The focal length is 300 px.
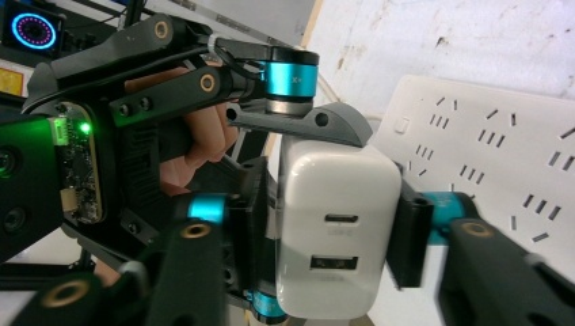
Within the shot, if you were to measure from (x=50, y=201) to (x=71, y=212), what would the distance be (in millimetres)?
11

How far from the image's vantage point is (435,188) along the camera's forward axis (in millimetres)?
210

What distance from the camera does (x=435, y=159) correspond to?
215 millimetres

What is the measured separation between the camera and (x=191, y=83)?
80mm

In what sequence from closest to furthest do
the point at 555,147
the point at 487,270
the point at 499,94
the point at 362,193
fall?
1. the point at 487,270
2. the point at 362,193
3. the point at 555,147
4. the point at 499,94

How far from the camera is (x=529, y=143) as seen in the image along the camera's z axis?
16.4cm

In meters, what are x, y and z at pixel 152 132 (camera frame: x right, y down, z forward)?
(-0.045, -0.010, 0.098)

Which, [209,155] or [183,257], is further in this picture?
[209,155]

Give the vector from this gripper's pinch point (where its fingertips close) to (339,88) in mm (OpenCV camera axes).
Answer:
(64, -108, 295)

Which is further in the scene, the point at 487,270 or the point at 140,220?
the point at 140,220

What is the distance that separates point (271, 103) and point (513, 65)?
215mm

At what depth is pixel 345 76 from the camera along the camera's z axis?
400mm

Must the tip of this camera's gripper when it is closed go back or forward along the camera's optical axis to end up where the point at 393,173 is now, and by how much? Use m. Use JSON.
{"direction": "back", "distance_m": 0.021}

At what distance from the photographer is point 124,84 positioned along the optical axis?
9.5 cm

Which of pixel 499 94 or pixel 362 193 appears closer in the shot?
pixel 362 193

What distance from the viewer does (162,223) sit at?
9.4cm

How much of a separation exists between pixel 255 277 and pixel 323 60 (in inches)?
16.53

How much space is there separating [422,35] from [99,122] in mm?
302

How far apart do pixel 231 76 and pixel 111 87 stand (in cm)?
4.2

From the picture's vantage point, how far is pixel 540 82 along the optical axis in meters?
0.190

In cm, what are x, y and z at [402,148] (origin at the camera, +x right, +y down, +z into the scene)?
(9.6, -1.2, 24.6)

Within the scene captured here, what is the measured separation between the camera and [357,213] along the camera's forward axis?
9.3 centimetres

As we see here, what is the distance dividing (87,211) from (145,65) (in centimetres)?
4.9

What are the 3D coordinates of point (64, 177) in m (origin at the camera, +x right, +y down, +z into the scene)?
(-0.068, 0.004, 0.089)

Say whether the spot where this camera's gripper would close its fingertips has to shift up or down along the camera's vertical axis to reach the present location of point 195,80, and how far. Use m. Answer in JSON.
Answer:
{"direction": "up", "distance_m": 0.029}

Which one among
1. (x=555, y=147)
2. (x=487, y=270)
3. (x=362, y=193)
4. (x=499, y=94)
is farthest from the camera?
(x=499, y=94)

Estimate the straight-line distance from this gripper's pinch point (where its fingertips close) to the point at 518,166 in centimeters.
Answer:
13.4
